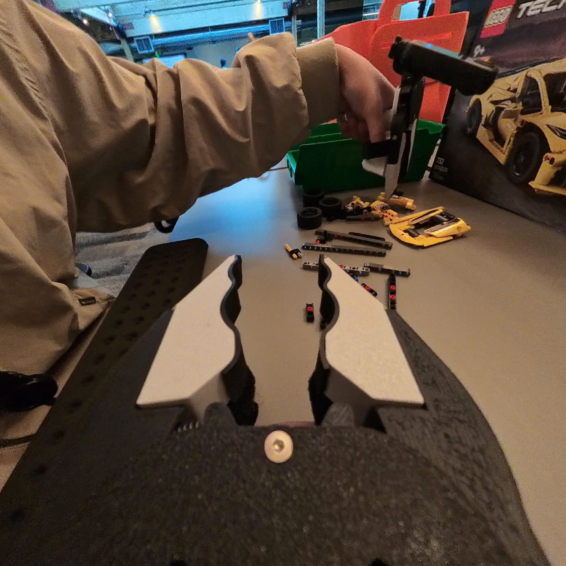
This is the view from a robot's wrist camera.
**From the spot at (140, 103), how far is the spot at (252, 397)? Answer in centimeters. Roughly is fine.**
35

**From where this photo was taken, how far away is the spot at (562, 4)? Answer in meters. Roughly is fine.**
0.28

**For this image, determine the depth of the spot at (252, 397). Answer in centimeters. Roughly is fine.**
20

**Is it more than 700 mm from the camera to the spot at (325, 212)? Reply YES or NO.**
NO

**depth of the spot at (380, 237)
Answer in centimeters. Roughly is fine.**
37

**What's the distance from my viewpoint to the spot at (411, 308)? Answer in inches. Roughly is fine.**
10

